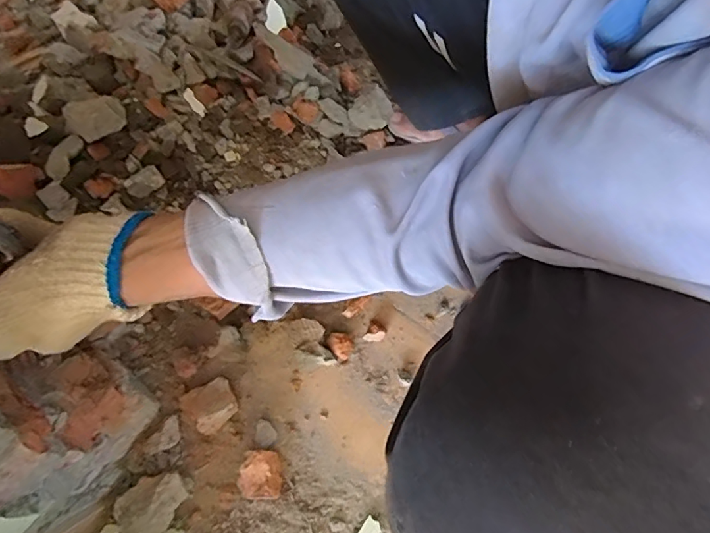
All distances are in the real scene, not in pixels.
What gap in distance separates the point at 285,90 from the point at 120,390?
16.12 inches

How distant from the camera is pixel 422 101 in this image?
1.782ft

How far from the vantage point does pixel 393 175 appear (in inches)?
10.49

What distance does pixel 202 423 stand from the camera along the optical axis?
1.560 ft

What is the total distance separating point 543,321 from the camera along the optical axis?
162mm

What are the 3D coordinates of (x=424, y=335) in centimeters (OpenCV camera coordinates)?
(7.7, 7.6, 52.4)

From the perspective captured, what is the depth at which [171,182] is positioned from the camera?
560 millimetres

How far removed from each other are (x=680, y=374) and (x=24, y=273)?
30.8 centimetres

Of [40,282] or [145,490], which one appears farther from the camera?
[145,490]

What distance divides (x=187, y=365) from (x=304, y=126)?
32.7cm

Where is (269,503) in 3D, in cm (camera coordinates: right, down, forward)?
(-8.2, 22.7, 46.2)

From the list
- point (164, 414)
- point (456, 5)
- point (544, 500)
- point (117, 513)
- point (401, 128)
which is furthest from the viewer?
point (401, 128)

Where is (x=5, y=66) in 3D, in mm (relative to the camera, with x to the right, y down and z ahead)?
(-533, -305, 733)

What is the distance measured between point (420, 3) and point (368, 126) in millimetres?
237

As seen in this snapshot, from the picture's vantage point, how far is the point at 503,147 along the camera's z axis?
21.8 centimetres

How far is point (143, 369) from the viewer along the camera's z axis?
0.515 m

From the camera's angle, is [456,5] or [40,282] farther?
[456,5]

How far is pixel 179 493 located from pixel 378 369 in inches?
8.73

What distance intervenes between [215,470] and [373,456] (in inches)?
6.19

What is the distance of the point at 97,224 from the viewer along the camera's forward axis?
284mm

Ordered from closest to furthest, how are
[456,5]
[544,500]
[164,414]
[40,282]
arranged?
[544,500]
[40,282]
[456,5]
[164,414]

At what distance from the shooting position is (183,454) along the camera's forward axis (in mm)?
484
